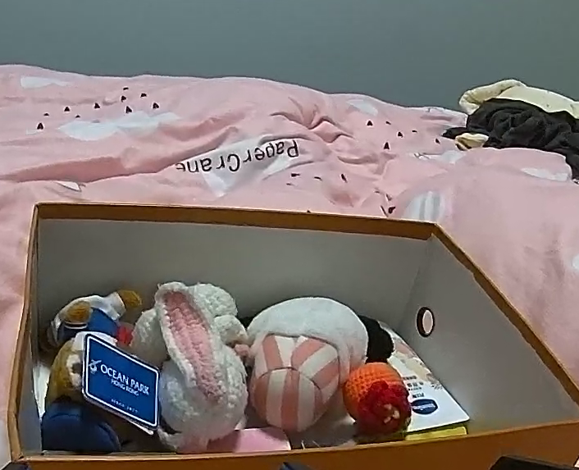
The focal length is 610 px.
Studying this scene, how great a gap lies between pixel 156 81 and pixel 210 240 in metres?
0.731

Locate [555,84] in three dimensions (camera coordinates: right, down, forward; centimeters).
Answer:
(111.2, -63.7, 230.5)

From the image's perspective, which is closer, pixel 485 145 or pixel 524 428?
pixel 524 428

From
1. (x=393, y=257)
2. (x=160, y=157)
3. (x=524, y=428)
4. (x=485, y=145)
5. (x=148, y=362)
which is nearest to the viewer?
(x=524, y=428)

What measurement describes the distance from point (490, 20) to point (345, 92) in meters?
0.669

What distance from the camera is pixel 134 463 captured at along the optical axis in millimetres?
201

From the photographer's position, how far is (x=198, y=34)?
6.451ft

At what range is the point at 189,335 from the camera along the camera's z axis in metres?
0.341

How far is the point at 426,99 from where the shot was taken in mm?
2240

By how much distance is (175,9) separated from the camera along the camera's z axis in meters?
1.919

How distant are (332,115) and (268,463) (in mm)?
860

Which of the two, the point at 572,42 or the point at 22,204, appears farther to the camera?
the point at 572,42

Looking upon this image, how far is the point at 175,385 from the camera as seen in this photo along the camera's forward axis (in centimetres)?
32.4

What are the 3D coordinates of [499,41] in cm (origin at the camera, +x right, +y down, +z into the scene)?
(83.6, -76.2, 221.1)

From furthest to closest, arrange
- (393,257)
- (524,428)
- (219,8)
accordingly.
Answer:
(219,8), (393,257), (524,428)

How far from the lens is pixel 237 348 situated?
0.372 meters

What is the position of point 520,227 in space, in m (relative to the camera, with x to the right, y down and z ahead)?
(0.192, -0.011, 0.482)

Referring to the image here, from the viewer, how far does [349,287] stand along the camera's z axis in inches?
18.42

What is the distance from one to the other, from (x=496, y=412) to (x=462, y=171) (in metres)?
0.306

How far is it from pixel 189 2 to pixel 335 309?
1.755 m

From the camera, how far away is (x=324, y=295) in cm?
46.4

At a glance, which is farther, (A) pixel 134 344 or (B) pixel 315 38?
(B) pixel 315 38

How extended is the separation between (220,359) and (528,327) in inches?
7.55
